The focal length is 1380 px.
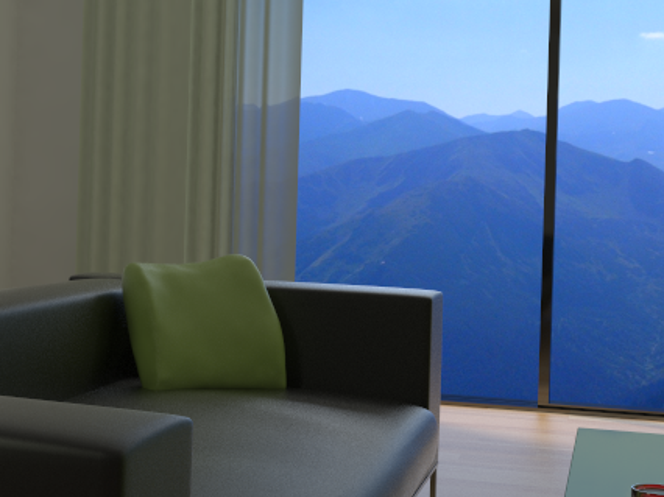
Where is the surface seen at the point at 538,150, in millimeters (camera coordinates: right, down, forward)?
(1735, -838, 11963)

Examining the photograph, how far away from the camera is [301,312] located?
12.1 feet

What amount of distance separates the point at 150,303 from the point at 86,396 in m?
0.31

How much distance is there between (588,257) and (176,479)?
10.7 meters

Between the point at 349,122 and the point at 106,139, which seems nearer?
the point at 106,139

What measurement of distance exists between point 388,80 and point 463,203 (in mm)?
1237

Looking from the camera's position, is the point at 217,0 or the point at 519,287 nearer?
the point at 217,0

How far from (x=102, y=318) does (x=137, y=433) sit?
6.58ft

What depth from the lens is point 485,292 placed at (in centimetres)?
1205

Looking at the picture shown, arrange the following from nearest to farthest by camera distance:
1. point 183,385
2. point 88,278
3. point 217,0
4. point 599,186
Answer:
point 183,385 → point 88,278 → point 217,0 → point 599,186

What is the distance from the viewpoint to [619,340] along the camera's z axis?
11.9 metres

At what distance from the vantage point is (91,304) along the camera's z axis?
10.9ft

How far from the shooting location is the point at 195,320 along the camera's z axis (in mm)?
3474

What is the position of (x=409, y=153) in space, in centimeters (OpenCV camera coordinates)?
(66, -82, 1203)

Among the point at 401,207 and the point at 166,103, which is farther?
the point at 401,207

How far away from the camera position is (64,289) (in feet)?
10.8

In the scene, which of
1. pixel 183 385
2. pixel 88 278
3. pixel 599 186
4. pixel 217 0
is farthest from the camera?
pixel 599 186

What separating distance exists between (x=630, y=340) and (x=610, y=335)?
164 millimetres

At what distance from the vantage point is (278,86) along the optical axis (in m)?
5.92

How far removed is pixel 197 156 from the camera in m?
6.04

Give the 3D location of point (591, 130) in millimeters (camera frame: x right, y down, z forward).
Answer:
(2160, -1001, 11889)

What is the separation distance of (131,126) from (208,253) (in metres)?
0.66

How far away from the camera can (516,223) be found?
12.0 m
